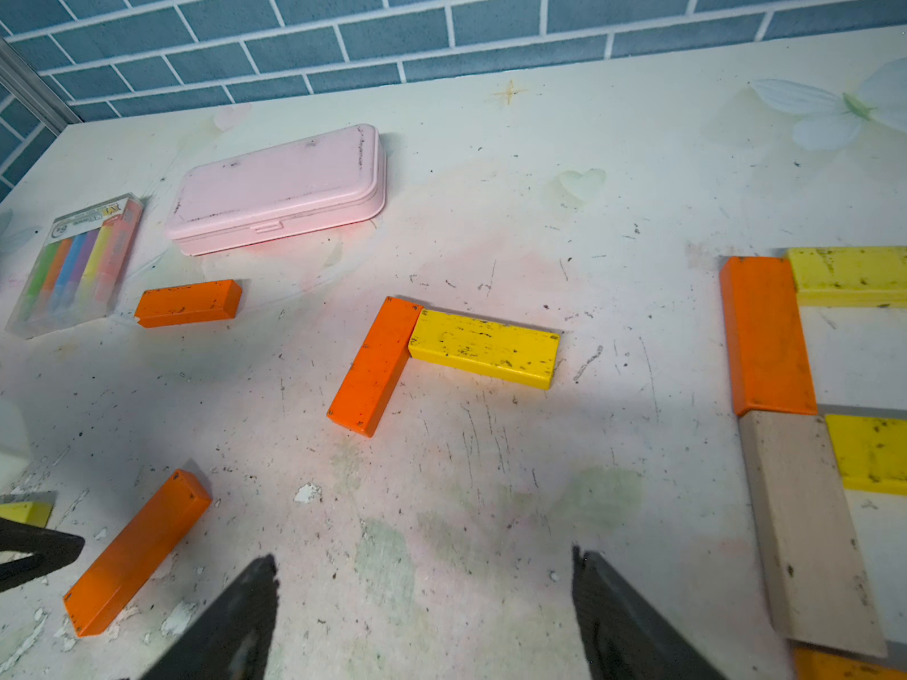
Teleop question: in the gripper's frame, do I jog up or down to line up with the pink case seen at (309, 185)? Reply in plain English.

To aim directly at the pink case seen at (309, 185), the end effector must shift, in its own frame, up.

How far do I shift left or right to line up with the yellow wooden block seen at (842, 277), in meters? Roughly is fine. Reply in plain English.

Compared with the fingertips, the yellow wooden block seen at (842, 277) sits off to the side by 0.23 m to the right.

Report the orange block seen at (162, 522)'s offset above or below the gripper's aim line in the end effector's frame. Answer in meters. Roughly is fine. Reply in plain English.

In the tool frame, the vertical correction needed to align with the orange block seen at (162, 522) is 0.10 m down.

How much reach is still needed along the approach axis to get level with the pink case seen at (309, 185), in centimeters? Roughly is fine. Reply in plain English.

Measured along the approach axis, the fingertips are short of the pink case seen at (309, 185) by 28 cm.

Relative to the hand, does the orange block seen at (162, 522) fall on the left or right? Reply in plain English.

To grasp the orange block seen at (162, 522), the jaws have to slide left.

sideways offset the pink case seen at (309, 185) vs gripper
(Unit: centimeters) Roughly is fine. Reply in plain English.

The side-to-side move that centers the gripper on the pink case seen at (309, 185) is 9 cm to the left.

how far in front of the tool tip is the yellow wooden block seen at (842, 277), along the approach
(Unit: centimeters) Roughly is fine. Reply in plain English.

The approach depth from the fingertips to the yellow wooden block seen at (842, 277) is about 14 cm.

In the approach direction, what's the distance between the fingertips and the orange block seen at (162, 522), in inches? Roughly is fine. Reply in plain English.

The approach-axis offset between the TCP and the orange block seen at (162, 522) is 4 in.

